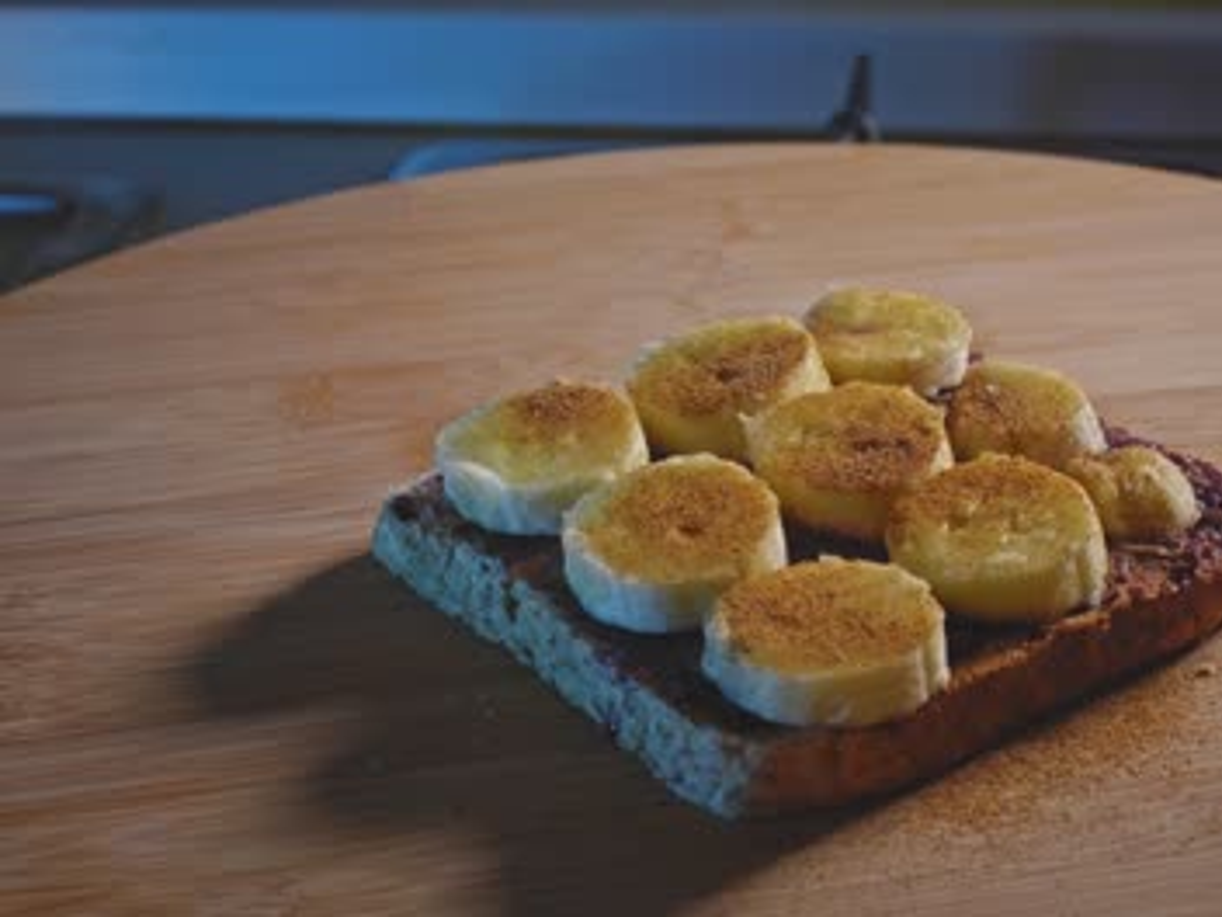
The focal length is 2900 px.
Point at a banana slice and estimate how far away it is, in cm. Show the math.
Position in the image: (827, 644)
Endpoints: (706, 647), (946, 640)
Size in the image = √((946 - 706)² + (647 - 640)²) = 240 px
Real size ≈ 3.3 cm
Depth = focal length · real size / size in the image = 2900 · 3.3 / 240 = 39.9 cm
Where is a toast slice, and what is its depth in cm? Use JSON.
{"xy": [831, 758], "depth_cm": 39.4}
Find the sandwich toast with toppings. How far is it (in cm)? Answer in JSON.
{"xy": [824, 547], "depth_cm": 42.8}
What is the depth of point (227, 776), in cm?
40.4
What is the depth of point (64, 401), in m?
0.496
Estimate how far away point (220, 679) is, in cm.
42.5
